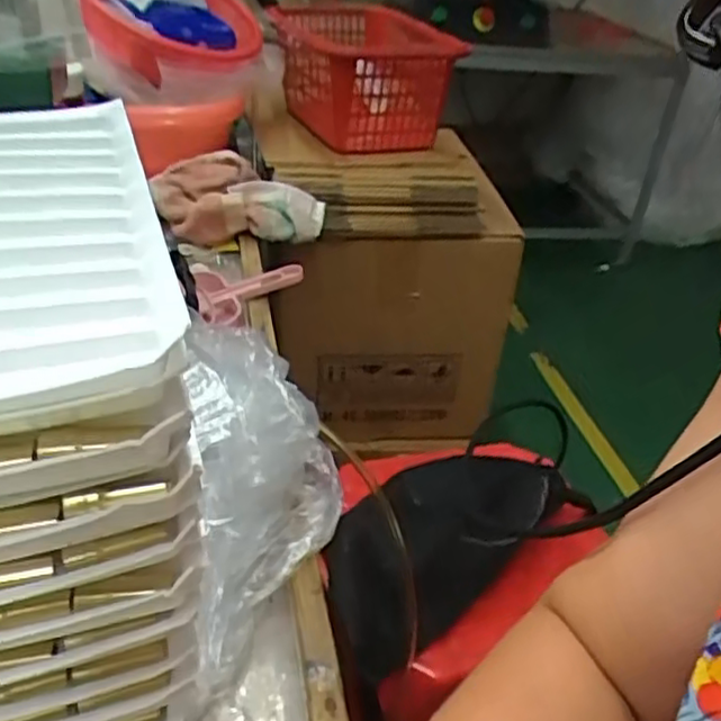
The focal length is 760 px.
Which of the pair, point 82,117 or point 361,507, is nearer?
point 82,117

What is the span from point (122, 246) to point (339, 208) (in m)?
0.541

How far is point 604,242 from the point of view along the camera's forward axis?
7.388 ft

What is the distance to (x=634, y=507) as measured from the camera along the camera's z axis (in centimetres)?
33.0

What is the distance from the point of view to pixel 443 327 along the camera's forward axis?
3.272ft

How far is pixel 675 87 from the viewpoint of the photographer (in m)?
2.134

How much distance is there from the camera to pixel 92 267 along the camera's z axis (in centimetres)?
33.5

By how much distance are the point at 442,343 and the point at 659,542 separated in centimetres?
69.8

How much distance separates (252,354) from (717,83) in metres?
1.717

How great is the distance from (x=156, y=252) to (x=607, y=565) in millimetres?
242

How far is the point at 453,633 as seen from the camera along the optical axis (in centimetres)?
67.0

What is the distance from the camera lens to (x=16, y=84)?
1.639 feet

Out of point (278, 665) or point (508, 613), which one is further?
point (508, 613)

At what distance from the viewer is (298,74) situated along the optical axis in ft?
3.422

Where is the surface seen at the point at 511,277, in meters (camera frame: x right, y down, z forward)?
(0.196, -0.108, 0.990)

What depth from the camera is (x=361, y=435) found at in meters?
1.076

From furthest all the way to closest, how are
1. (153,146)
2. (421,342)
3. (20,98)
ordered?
(421,342), (153,146), (20,98)

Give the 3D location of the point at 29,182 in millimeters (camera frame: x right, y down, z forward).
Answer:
(-174, -94, 403)

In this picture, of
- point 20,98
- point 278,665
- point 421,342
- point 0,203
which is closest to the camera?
point 0,203

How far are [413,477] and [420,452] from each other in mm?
326

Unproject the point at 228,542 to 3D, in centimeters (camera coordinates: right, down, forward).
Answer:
(-7.9, 10.9, 45.5)

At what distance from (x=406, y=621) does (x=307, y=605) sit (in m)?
0.212

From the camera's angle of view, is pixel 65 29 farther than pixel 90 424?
Yes
